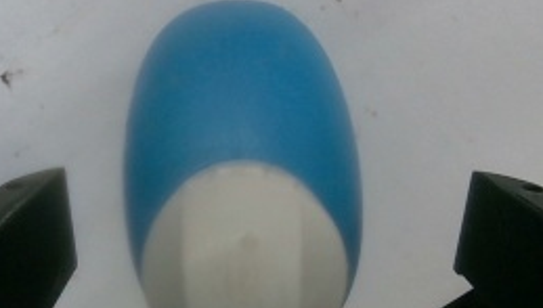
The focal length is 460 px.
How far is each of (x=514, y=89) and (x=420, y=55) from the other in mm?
55

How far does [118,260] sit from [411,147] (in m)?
0.182

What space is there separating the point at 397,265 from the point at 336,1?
0.505 feet

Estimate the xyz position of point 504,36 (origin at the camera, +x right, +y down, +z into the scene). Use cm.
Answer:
(12.2, -6.2, 25.9)

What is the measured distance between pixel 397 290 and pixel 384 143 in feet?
0.292

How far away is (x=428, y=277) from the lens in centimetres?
27.8

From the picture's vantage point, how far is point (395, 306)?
0.916 ft

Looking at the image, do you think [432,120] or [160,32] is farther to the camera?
[432,120]

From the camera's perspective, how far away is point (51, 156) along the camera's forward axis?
249mm

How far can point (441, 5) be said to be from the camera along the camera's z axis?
0.254 m

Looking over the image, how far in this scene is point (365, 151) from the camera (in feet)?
0.863

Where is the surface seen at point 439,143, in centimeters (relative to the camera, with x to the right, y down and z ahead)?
(9.2, -0.5, 26.6)

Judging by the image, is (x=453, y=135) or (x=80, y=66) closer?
(x=80, y=66)

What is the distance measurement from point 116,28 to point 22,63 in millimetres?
57

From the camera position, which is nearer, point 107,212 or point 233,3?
point 233,3

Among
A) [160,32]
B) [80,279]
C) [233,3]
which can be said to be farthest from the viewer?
[80,279]

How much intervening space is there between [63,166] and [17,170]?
2.8 cm

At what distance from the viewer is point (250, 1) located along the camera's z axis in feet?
0.801

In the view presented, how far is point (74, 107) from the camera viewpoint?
0.246 metres

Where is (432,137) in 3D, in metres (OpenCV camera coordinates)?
(0.088, -0.009, 0.265)

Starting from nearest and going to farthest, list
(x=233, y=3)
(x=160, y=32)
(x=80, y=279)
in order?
(x=233, y=3) → (x=160, y=32) → (x=80, y=279)

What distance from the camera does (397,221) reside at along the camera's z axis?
0.271 m

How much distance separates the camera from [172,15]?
0.798 feet
